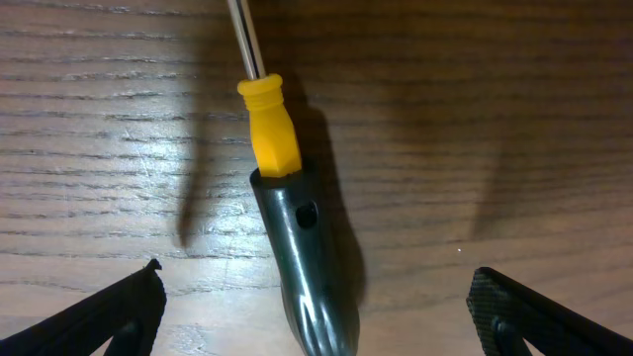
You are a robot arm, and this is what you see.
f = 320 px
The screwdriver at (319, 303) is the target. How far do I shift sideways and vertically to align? right 2 mm; down 2 mm
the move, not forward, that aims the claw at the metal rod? left 15 mm; up 67 mm
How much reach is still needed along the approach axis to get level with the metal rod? around 7 mm
